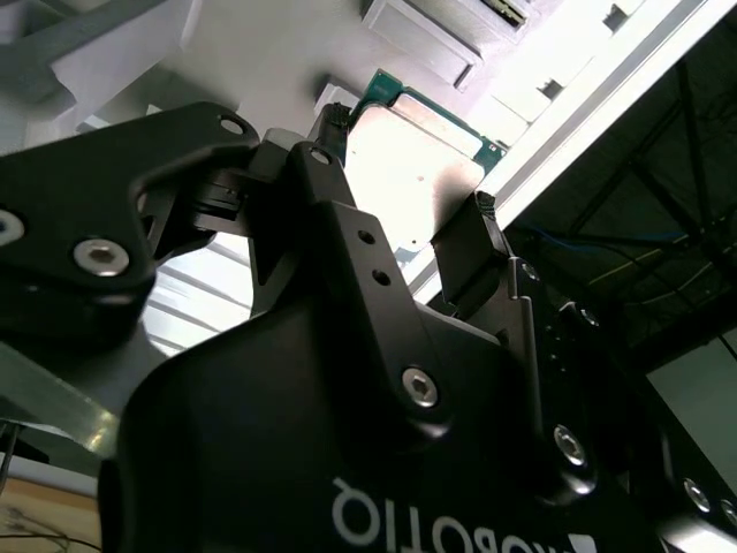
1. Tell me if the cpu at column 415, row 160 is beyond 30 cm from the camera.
no
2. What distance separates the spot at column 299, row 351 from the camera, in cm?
7.3
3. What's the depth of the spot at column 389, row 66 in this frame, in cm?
23.0
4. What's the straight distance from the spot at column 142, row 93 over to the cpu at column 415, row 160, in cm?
17.2
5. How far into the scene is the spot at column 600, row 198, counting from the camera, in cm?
119.8
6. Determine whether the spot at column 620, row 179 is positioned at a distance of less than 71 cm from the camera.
no
